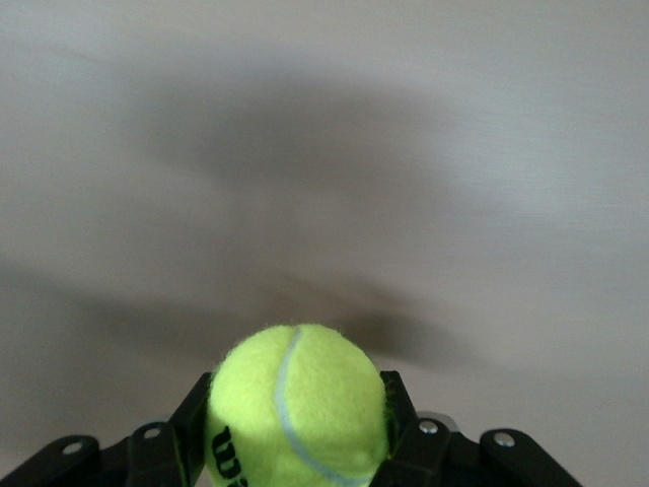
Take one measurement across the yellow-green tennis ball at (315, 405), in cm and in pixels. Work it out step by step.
True size: about 5.7 cm
Edge pixels: (208, 405), (384, 405)
Size in pixels = 384 - 208 = 176 px
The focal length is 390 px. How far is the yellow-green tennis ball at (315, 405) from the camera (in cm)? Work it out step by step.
Distance = focal length * true size / size in pixels = 390 * 5.7 / 176 = 12.6 cm
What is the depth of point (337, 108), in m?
0.163
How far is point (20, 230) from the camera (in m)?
0.195
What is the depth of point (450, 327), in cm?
18.0
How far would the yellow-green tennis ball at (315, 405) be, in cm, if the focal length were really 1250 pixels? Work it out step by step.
Distance = focal length * true size / size in pixels = 1250 * 5.7 / 176 = 40.5 cm
